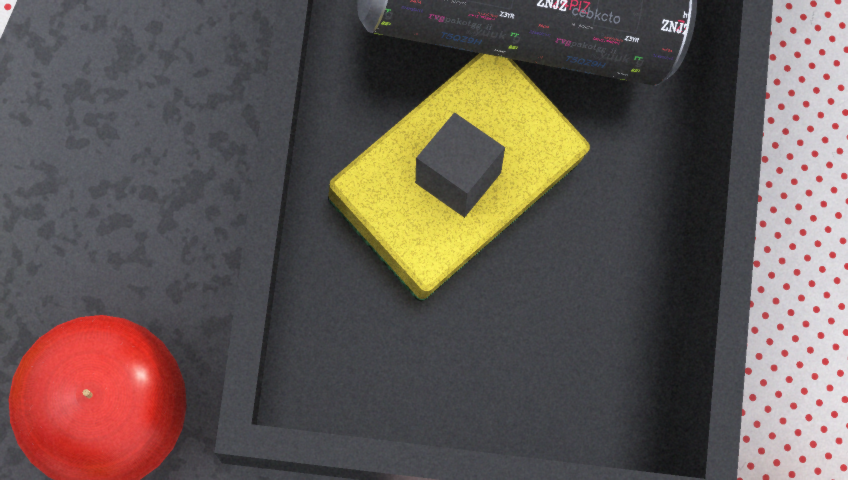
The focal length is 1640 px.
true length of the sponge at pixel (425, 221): 9.8 centimetres
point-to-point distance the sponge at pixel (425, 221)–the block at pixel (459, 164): 3.6 centimetres
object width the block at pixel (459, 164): 3.2 centimetres
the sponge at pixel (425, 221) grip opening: 6.3 centimetres
